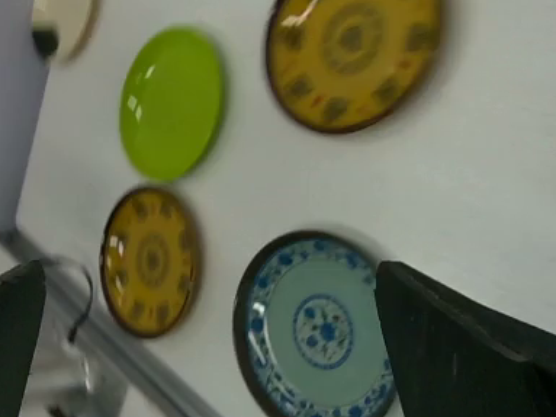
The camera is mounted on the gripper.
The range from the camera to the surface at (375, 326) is 39.5cm.
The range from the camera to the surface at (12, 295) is 12.1cm.
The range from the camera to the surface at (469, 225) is 36.2cm.
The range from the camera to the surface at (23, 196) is 75.0cm.
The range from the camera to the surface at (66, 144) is 68.3cm.
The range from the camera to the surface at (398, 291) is 13.6cm.
